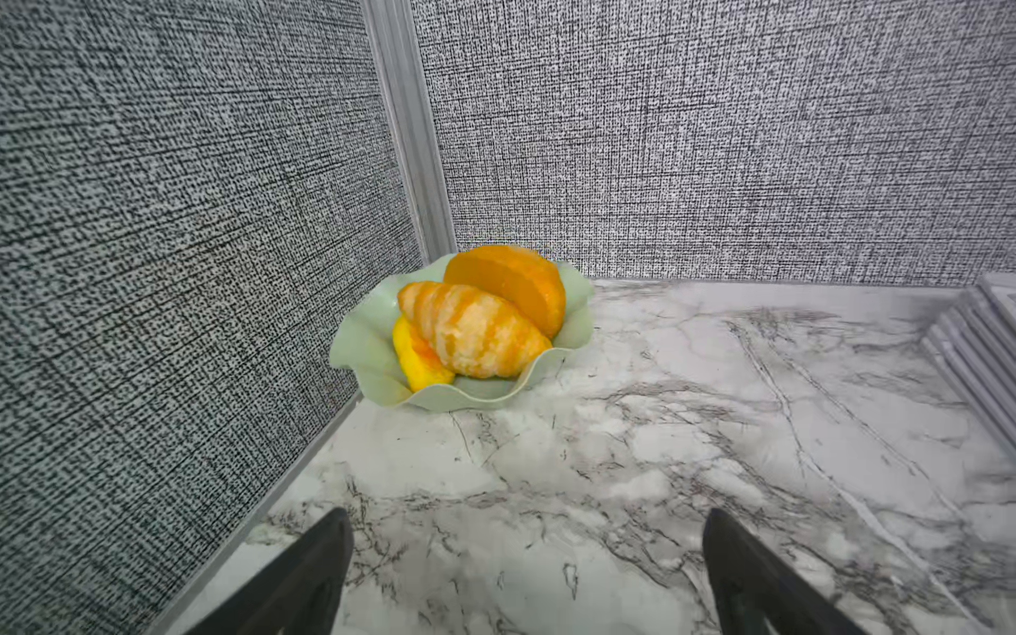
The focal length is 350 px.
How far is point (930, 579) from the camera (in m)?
0.170
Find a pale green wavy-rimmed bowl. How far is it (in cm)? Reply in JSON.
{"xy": [361, 351], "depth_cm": 26.8}
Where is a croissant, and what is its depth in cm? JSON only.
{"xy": [484, 342], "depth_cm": 26.0}
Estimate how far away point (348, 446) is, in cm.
26.8
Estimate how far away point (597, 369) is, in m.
0.313
